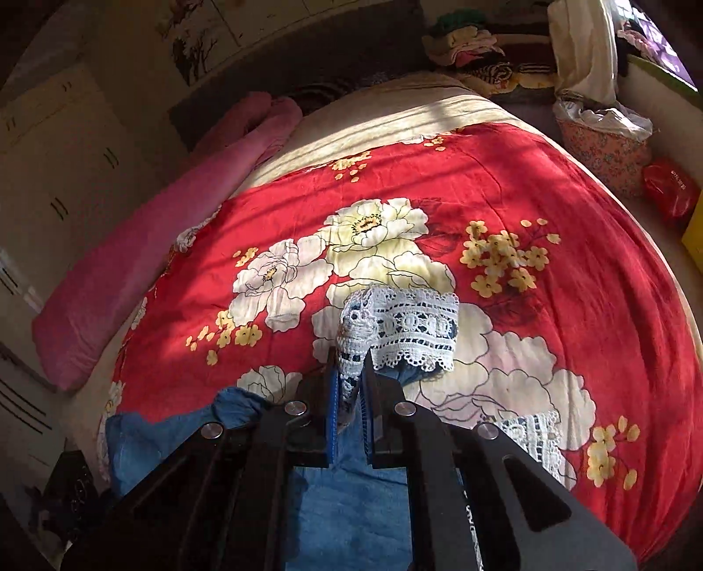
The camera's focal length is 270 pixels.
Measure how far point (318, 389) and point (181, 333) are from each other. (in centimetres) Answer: 38.5 centimetres
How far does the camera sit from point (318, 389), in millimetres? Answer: 92 millimetres
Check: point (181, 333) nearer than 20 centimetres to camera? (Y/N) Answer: N
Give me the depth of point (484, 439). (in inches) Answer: 2.4 inches
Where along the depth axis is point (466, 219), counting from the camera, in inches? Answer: 11.5 inches
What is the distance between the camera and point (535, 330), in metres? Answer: 0.183 metres
